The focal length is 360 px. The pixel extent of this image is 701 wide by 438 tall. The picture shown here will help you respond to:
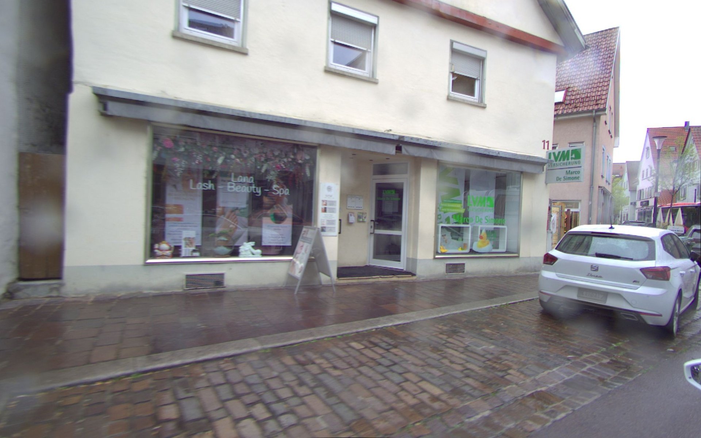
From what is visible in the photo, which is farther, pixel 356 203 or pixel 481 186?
pixel 481 186

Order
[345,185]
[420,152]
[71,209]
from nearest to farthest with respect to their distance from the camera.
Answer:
1. [71,209]
2. [420,152]
3. [345,185]

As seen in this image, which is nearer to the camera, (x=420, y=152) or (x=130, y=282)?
(x=130, y=282)

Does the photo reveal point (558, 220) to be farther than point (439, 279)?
Yes

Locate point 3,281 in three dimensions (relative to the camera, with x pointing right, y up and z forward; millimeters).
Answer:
(-4865, -805, 5007)

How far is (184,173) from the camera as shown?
21.3 feet

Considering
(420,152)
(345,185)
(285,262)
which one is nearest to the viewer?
(285,262)

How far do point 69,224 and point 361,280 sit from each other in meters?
4.99

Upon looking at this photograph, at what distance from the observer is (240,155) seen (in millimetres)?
6482

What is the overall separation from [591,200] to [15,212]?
20.6 m

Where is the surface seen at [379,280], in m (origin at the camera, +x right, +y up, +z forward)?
(0.55, -1.19, 7.57)

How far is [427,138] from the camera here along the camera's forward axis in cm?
771

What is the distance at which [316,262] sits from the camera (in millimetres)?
6990

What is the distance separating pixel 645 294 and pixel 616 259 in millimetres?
512

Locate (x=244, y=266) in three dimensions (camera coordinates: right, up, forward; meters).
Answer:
(-1.94, -0.78, 6.41)

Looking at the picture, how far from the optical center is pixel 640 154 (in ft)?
180

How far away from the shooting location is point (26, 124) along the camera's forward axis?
5.53 meters

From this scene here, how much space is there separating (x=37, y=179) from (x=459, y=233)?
27.3 ft

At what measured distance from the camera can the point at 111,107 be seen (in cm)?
536

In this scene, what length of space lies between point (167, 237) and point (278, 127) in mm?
2744

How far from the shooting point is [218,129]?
6063mm

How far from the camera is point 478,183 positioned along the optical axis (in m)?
9.46

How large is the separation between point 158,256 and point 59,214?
1.48m
